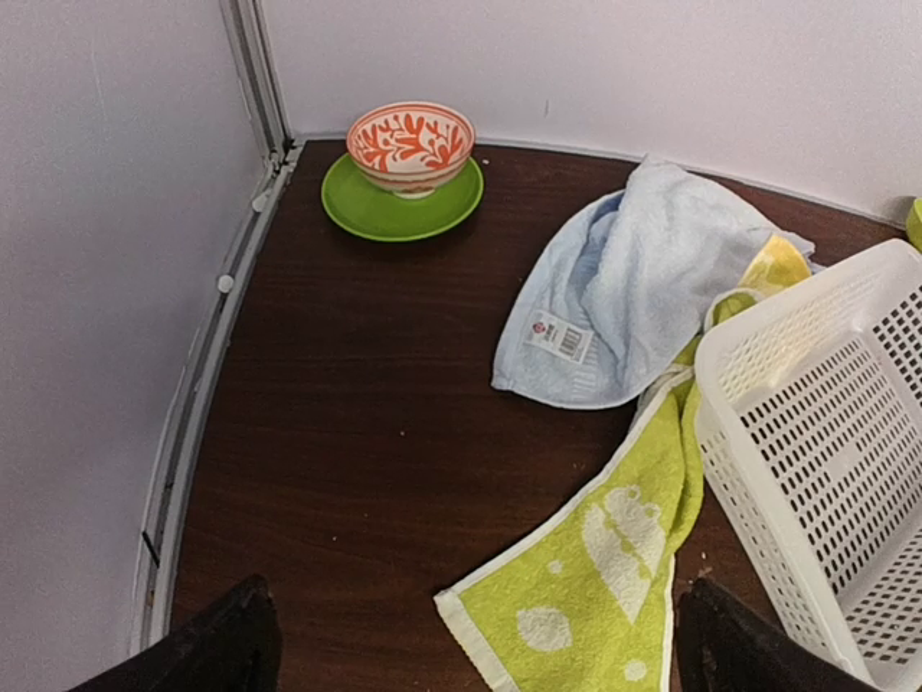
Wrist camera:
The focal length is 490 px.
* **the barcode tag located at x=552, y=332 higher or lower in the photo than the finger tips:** higher
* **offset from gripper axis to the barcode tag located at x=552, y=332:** right 5.6 cm, down 4.4 cm
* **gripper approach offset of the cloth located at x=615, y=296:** 29.6 cm
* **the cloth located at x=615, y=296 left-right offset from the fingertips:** right 10.8 cm
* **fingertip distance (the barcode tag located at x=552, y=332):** 28.6 cm
